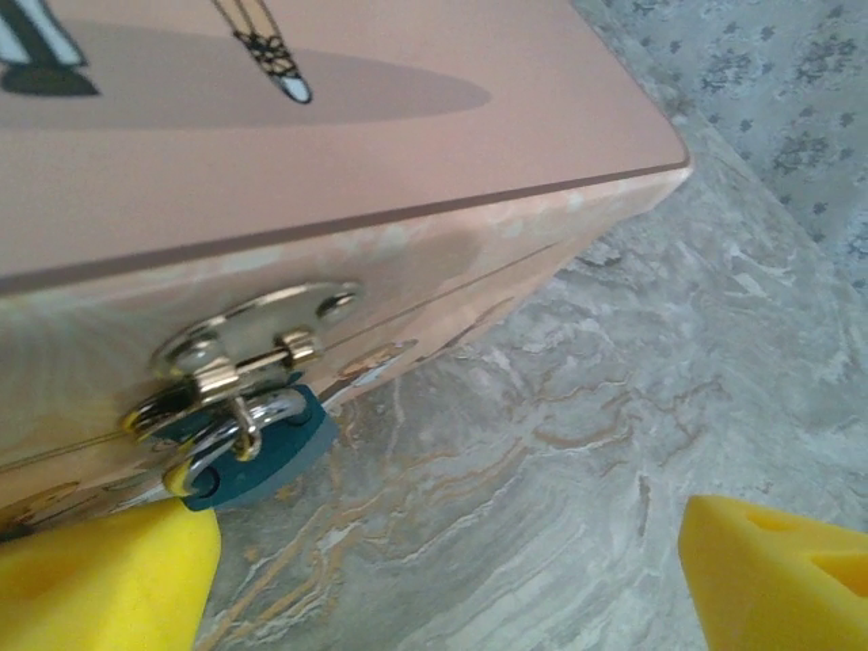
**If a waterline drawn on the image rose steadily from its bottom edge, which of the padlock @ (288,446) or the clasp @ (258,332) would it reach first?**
The padlock

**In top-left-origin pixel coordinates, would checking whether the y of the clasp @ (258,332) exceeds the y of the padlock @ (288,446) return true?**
No

